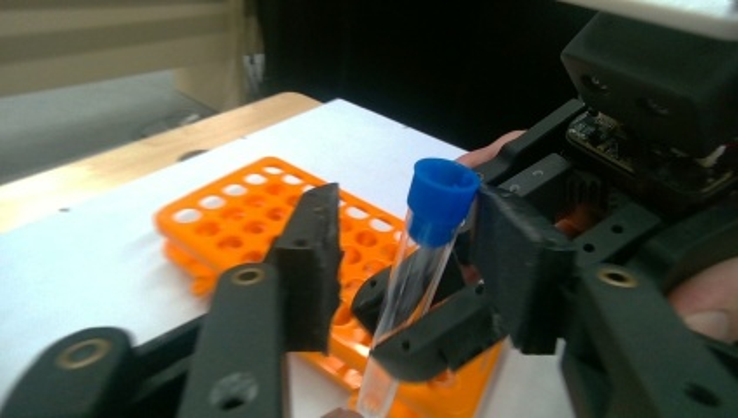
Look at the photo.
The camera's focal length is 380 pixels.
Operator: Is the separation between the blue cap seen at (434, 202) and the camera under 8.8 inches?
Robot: yes
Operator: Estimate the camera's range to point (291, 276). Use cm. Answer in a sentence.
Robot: Point (291, 276) lies at roughly 7.4 centimetres from the camera.
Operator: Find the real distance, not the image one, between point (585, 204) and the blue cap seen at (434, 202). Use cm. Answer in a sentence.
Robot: The distance from point (585, 204) to the blue cap seen at (434, 202) is 7.4 centimetres.
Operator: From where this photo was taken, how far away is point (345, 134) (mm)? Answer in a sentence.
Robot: Point (345, 134) appears at a camera distance of 508 millimetres.
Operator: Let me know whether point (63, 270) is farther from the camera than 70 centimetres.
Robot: no
